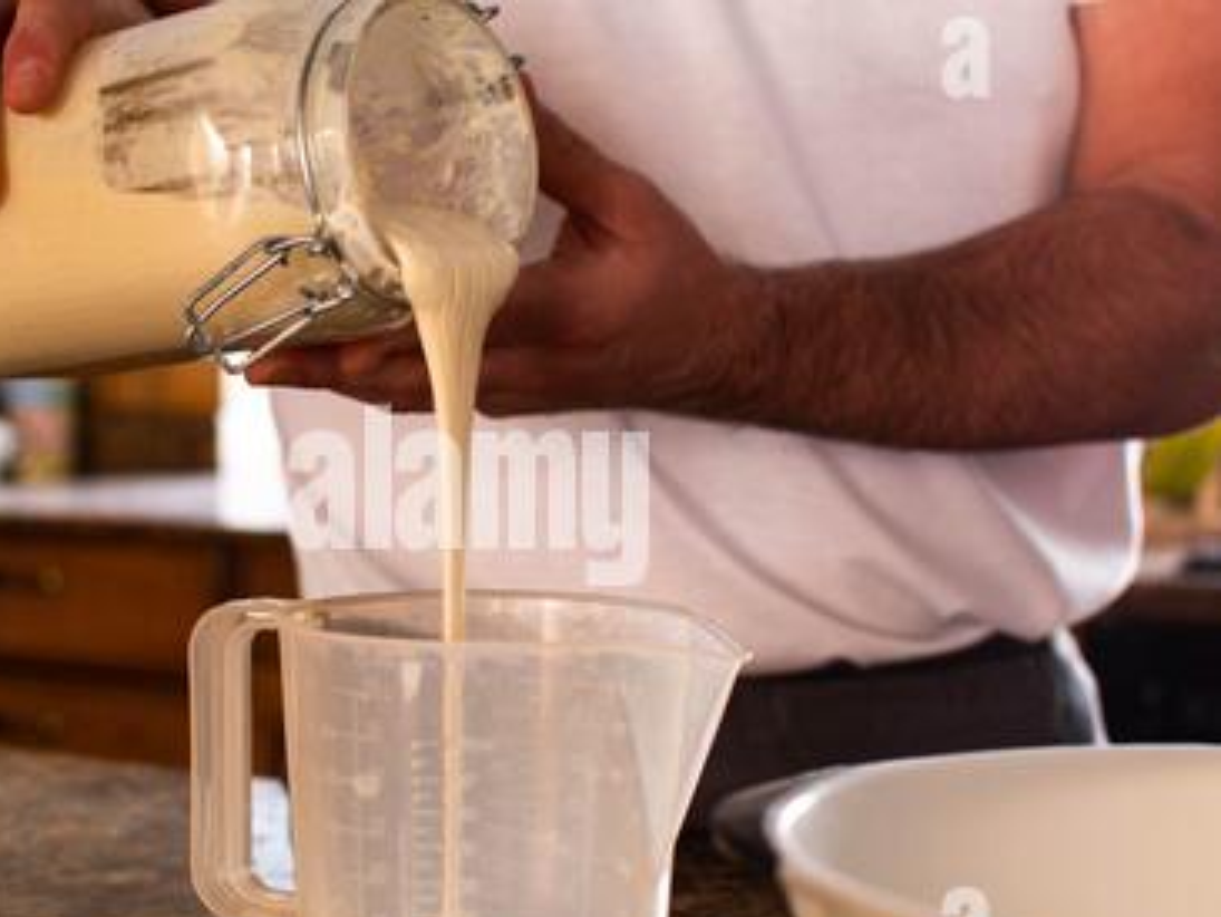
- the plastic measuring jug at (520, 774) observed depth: 102.4 cm.
